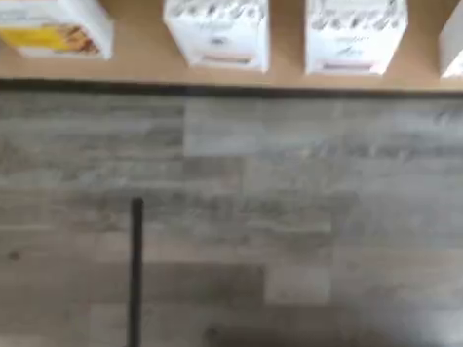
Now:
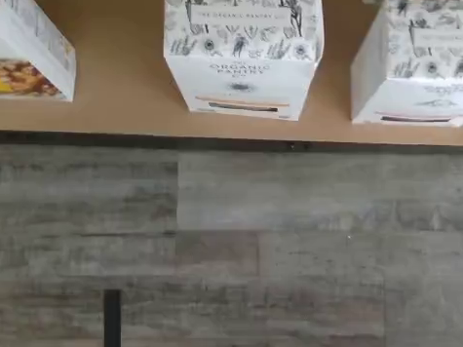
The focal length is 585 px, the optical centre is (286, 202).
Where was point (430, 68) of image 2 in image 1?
[335, 23]
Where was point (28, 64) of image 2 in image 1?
[80, 28]
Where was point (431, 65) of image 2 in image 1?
[335, 21]
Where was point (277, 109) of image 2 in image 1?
[249, 60]
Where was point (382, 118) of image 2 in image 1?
[323, 67]
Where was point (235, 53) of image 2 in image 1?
[209, 14]
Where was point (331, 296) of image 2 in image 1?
[294, 204]
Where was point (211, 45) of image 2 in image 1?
[193, 10]
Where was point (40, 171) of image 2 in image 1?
[87, 113]
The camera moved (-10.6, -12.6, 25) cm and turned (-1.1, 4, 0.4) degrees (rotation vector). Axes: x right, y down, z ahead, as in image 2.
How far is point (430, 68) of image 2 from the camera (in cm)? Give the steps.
Same point in image 1: (335, 23)
Lens distortion: small
Without the rotation = (335, 23) rotated by (1.1, -4, -0.4) degrees = (293, 11)
Shift in x = 293 - 430 = -137 px
Pixels from centre = 293 - 286 = 7 px
Depth = (focal length × move right - pixels from centre × move ahead) / shift = (585 × (-10.6) - 7 × 25) / (-137) = (-6201 - 175) / (-137) = -6376 / (-137) = 46.5 cm
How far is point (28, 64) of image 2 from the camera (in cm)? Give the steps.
Same point in image 1: (80, 28)
Lens distortion: small
Without the rotation = (80, 28) rotated by (1.1, -4, -0.4) degrees = (30, 12)
Shift in y = 12 - 64 = -52 px
Pixels from centre = 12 - 202 = -190 px
Depth = (focal length × move down - pixels from centre × move ahead) / shift = (585 × (-12.6) - (-190) × 25) / (-52) = (-7371 - (-4750)) / (-52) = -2621 / (-52) = 50.4 cm
